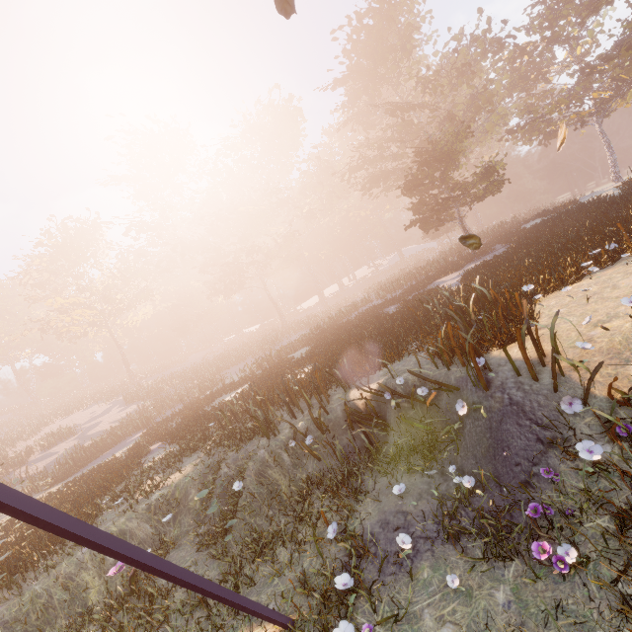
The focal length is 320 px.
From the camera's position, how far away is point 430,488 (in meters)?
5.55

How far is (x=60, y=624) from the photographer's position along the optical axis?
22.5ft

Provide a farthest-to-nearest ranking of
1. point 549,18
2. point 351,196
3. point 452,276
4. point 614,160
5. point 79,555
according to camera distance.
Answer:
point 351,196
point 614,160
point 549,18
point 452,276
point 79,555

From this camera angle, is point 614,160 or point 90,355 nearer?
point 614,160

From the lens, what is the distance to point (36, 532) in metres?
11.6

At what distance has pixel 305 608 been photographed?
14.7ft

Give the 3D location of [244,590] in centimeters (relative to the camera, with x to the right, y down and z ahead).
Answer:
(-123, 469, 541)

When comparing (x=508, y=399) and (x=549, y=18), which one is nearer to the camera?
(x=508, y=399)

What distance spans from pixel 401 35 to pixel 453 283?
29695mm

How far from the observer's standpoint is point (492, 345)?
22.4 feet

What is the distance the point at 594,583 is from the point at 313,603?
11.3ft

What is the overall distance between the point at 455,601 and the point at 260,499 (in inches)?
184

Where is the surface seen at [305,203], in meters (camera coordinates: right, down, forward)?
(-1.70, -18.39, 51.84)

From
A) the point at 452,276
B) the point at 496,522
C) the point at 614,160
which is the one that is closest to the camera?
the point at 496,522

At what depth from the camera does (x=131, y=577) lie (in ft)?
22.3

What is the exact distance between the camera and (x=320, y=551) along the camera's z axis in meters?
5.18

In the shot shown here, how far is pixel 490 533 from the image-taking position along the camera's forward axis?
3977 mm

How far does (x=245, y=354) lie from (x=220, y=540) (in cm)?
3359

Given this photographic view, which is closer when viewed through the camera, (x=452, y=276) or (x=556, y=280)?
(x=556, y=280)

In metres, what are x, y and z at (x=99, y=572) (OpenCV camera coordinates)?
(-5.24, 6.20, 7.64)

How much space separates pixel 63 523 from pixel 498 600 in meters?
4.27

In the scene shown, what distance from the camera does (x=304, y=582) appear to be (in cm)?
476

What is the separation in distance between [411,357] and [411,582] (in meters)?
5.78
